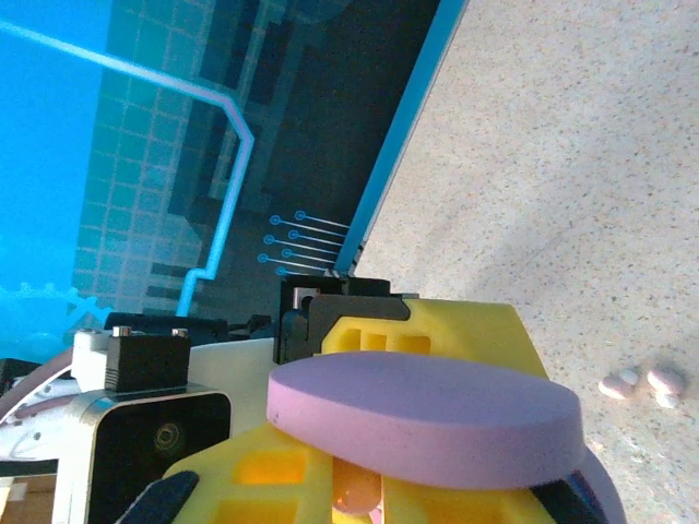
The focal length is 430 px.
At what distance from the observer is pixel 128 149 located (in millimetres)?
590

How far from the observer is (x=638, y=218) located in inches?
13.24

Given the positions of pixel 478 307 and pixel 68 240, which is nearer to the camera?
pixel 478 307

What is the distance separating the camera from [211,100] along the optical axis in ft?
1.967

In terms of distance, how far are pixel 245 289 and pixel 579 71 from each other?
1.926 feet

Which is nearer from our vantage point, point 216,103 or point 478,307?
point 478,307

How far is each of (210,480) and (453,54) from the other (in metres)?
0.630

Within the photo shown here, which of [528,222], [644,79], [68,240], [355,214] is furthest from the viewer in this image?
[355,214]

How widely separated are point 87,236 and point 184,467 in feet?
2.203

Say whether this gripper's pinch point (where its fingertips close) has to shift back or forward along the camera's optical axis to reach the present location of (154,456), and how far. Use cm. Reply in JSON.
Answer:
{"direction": "forward", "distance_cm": 2.3}

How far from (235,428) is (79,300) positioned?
0.643 m

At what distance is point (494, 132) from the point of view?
489 mm

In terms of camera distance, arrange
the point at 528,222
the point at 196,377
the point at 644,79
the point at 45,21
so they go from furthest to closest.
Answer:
the point at 45,21, the point at 528,222, the point at 644,79, the point at 196,377

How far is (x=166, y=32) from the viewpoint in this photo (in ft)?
1.776

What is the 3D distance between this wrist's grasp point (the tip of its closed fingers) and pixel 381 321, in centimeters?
3.1

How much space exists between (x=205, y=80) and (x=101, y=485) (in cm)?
58.6

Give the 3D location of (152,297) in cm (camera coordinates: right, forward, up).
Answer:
(-32.9, 70.6, -5.2)

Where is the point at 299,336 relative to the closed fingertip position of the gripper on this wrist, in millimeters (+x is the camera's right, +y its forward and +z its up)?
(-19, 50, 11)

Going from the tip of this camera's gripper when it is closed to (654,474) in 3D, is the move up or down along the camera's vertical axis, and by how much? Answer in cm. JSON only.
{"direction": "down", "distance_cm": 11.2}

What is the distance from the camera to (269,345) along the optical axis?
0.167 m

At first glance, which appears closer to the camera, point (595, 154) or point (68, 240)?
point (595, 154)

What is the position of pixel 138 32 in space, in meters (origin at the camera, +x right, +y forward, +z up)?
(-0.267, 0.531, 0.294)

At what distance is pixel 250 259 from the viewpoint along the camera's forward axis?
29.04 inches

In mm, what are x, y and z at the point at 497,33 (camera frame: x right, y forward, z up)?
(176, 511, 281)

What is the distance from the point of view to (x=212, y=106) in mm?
603

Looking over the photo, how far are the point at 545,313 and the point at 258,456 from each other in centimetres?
37.8

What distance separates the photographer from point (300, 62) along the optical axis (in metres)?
0.618
